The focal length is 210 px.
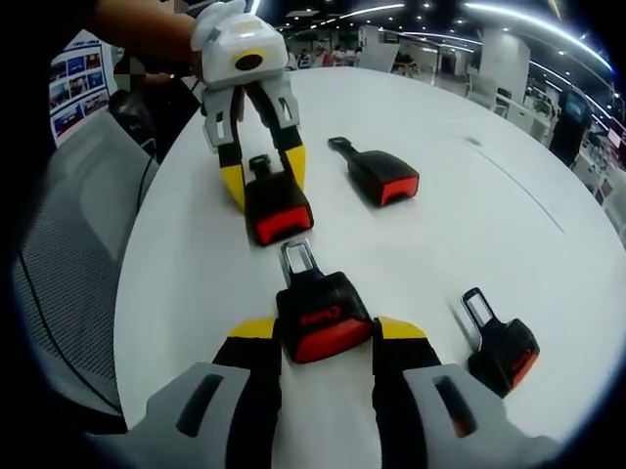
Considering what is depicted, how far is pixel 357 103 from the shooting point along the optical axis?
45.6 cm

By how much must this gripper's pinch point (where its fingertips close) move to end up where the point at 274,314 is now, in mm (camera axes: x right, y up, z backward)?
(-34, 7, -5)

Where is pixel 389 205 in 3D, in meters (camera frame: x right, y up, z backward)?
(0.069, 0.026, -0.193)

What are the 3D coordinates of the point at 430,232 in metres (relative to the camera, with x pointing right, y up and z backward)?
(0.101, 0.000, -0.168)

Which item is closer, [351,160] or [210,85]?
[210,85]

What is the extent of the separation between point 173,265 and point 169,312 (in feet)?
0.163

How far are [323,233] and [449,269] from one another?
11.1cm

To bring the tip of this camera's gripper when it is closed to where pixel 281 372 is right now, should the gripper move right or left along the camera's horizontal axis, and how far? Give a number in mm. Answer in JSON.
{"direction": "left", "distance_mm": 27}

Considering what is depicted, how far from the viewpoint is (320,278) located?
0.130 m

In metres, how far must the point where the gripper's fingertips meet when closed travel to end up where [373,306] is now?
0.035

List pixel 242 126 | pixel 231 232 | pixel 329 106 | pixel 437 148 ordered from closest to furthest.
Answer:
1. pixel 231 232
2. pixel 437 148
3. pixel 242 126
4. pixel 329 106

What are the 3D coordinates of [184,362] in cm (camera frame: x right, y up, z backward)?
(-9.6, -9.3, -10.3)

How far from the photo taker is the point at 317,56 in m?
3.656

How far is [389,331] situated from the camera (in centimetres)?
8.7

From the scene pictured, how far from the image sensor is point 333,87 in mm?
616

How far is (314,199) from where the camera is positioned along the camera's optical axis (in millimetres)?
206

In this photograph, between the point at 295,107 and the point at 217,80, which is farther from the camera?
the point at 295,107

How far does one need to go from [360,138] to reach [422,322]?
0.281 m

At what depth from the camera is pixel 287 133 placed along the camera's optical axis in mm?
189

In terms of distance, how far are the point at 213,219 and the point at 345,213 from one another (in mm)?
136

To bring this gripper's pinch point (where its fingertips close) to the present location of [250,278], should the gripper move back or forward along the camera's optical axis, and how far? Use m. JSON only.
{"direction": "forward", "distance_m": 0.024}

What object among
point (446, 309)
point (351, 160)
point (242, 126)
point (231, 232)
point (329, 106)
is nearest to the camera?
point (446, 309)

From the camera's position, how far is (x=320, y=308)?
0.364 feet

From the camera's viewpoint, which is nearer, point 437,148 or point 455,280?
point 455,280

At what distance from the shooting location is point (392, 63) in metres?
1.000

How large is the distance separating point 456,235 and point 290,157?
6.97 inches

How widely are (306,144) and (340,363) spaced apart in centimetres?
29.0
